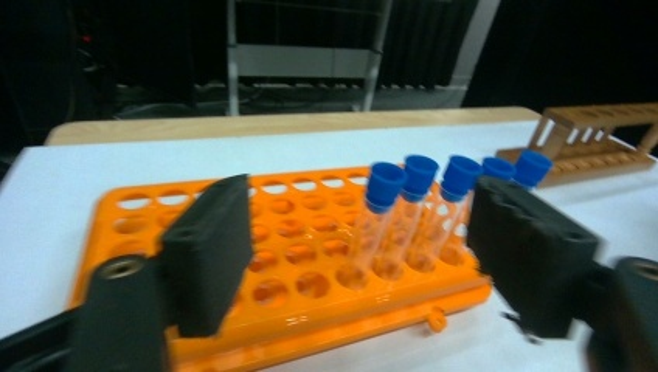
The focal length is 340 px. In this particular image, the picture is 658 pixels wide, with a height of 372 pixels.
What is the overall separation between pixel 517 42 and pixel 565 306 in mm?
1552

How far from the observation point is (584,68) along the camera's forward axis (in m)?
1.131

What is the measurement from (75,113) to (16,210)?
47.66 inches

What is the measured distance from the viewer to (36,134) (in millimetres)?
1140

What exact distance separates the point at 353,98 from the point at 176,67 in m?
1.105

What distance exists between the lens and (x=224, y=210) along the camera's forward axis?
0.078 metres

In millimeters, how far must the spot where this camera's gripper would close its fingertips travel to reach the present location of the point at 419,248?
95

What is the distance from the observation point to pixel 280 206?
0.233 metres

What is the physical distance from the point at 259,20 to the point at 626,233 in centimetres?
182.6

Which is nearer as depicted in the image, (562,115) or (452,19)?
(562,115)

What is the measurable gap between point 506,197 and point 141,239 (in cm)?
18.3

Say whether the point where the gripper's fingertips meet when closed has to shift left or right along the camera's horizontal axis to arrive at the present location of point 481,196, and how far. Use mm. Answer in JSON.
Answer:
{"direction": "right", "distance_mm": 31}

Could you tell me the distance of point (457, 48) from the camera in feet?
8.242

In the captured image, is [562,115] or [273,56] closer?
[562,115]

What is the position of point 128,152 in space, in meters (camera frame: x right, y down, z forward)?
(-0.203, -0.035, 0.338)

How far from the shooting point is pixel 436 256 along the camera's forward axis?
0.633 feet

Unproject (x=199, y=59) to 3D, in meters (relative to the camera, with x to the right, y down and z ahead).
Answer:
(-0.753, -0.739, 1.947)

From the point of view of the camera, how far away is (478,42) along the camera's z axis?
2.554 m

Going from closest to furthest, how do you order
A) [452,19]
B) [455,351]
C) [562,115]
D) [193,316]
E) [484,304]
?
1. [193,316]
2. [455,351]
3. [484,304]
4. [562,115]
5. [452,19]

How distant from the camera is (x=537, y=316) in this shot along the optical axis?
0.068 m

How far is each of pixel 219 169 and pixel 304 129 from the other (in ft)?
0.563

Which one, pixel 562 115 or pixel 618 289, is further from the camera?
pixel 562 115

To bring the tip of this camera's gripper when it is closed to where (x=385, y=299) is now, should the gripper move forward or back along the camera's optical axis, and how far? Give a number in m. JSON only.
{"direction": "forward", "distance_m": 0.067}

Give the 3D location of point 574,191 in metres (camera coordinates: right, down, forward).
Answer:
(0.291, 0.005, 0.395)

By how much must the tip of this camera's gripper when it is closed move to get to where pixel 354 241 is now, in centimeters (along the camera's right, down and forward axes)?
(0.4, 2.2, 6.8)

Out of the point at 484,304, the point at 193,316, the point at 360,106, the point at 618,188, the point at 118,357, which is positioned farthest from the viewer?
the point at 360,106

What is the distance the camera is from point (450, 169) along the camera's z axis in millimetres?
161
